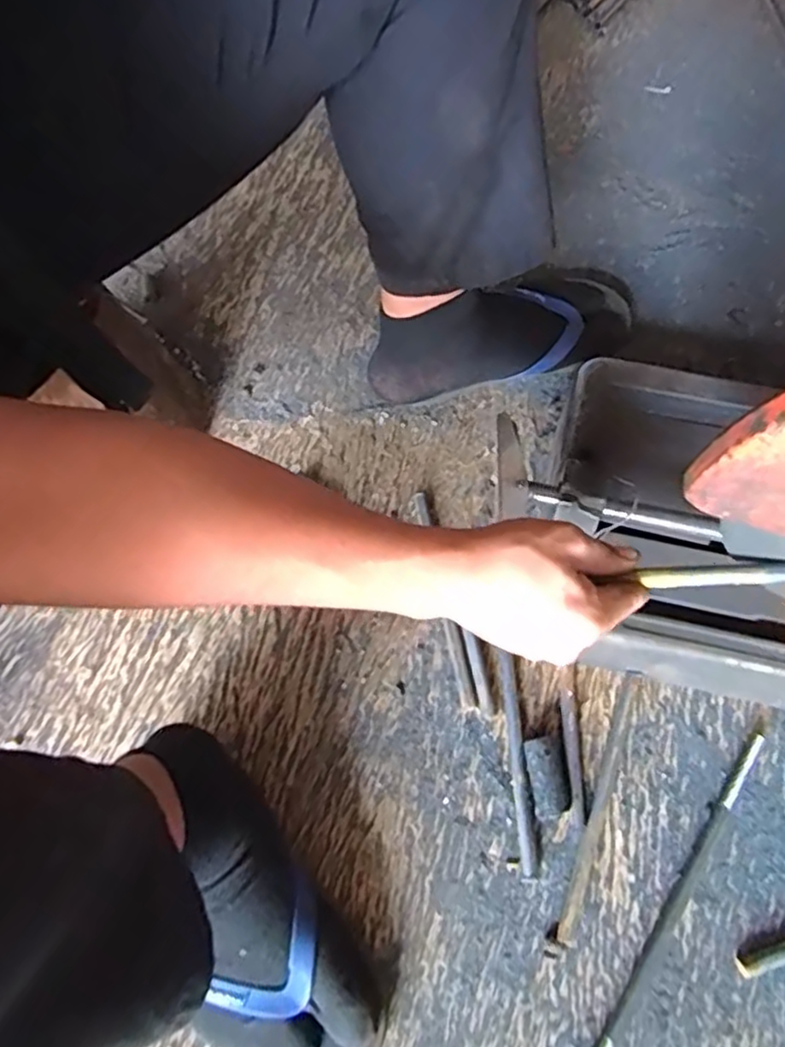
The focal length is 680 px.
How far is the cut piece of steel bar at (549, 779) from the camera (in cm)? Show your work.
Opposite edges: (539, 736), (556, 820)
Physical size: about 6.6 cm
Apparent size = sqrt((556 - 539)^2 + (820 - 736)^2) = 86 px
Depth = focal length * physical size / apparent size = 680 * 6.6 / 86 = 52.2 cm
